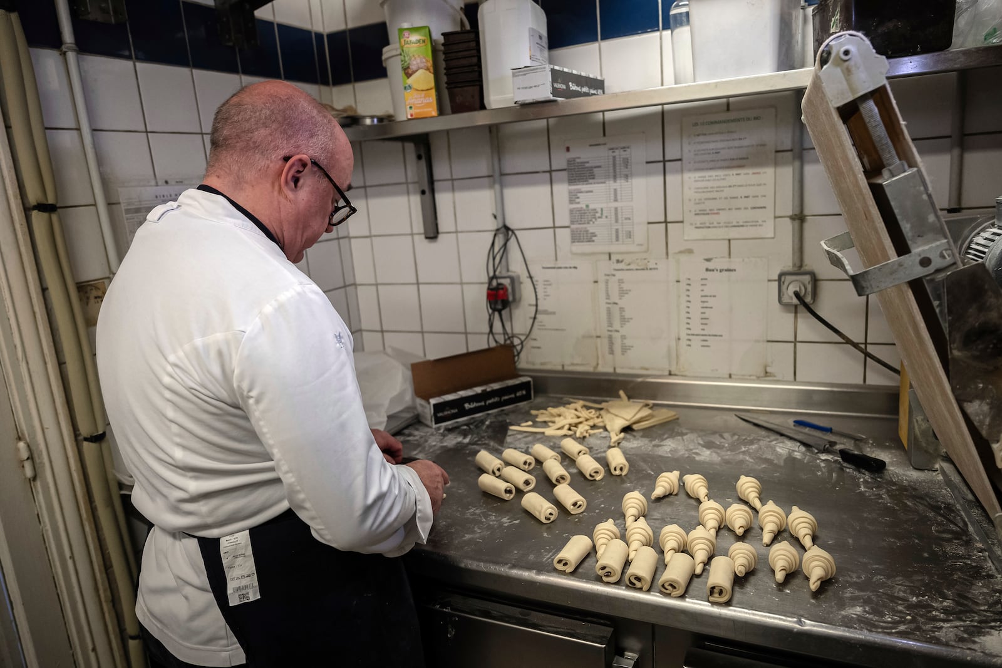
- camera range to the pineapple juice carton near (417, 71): 6.5 ft
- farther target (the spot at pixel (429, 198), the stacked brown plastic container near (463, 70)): The spot at pixel (429, 198)
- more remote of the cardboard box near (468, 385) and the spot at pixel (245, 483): The cardboard box near (468, 385)
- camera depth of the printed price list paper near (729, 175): 6.5 ft
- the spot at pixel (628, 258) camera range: 7.0 ft
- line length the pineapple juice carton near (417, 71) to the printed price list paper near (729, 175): 2.7 ft
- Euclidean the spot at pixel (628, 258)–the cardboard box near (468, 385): 1.8 ft
